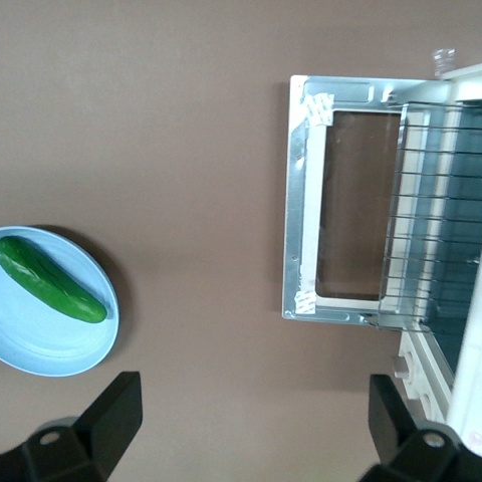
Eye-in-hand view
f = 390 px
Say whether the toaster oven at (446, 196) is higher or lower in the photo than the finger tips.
The toaster oven at (446, 196) is higher in the photo.
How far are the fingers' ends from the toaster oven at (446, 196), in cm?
I estimate 34.6 cm.
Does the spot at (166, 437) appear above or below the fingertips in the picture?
In the picture, the spot at (166, 437) is below the fingertips.
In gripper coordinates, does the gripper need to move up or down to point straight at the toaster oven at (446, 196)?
You'd move up.
